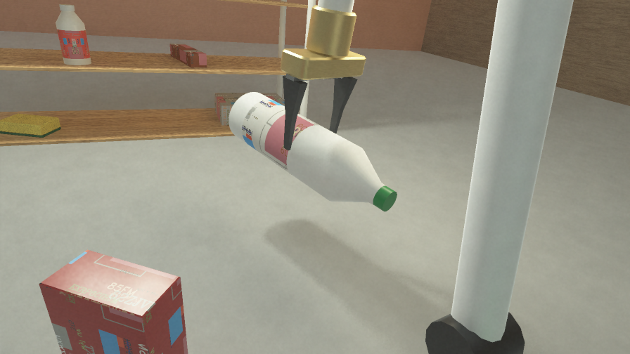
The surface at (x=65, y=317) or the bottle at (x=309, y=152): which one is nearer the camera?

surface at (x=65, y=317)

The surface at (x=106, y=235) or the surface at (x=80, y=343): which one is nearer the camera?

surface at (x=80, y=343)

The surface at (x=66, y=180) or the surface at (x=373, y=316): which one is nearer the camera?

surface at (x=373, y=316)

